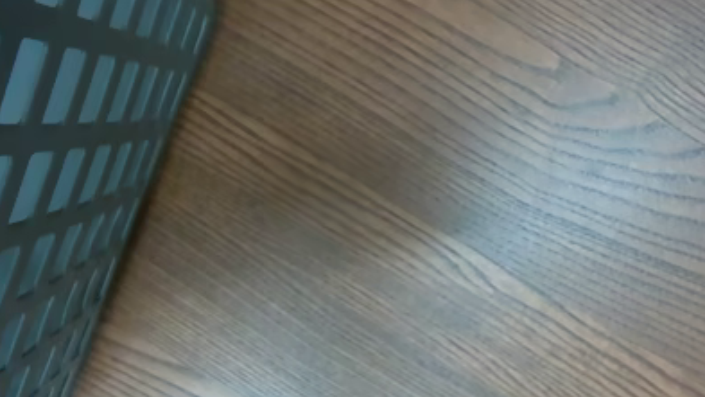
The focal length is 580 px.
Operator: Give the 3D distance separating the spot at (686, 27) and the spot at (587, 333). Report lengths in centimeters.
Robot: ~18.7 centimeters.
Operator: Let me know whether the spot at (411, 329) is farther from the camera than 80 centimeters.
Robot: No.
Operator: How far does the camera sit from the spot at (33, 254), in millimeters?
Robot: ~231 millimeters.
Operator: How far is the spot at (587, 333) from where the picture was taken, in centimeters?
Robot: ~34.8 centimeters.
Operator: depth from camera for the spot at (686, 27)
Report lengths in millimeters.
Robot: ~326 millimeters.
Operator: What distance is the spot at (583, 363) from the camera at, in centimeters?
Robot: ~35.1 centimeters.
